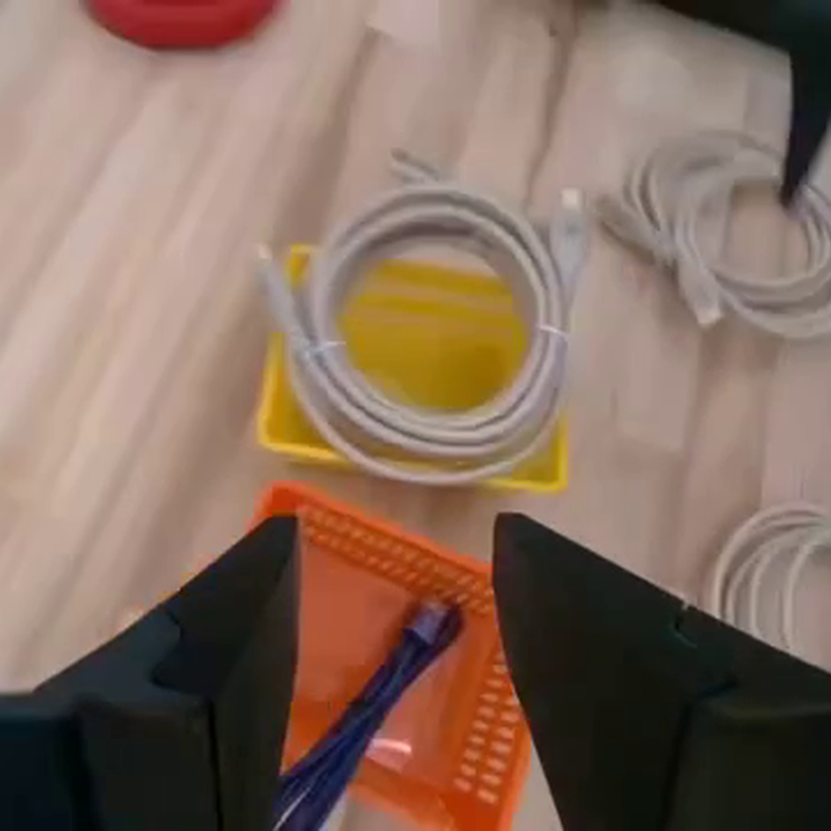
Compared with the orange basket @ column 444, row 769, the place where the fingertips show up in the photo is higher.
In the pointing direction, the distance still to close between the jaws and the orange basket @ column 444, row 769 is 18.8 cm.
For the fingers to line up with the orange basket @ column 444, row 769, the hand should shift 4.3 cm to the right.
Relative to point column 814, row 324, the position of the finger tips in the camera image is lower.
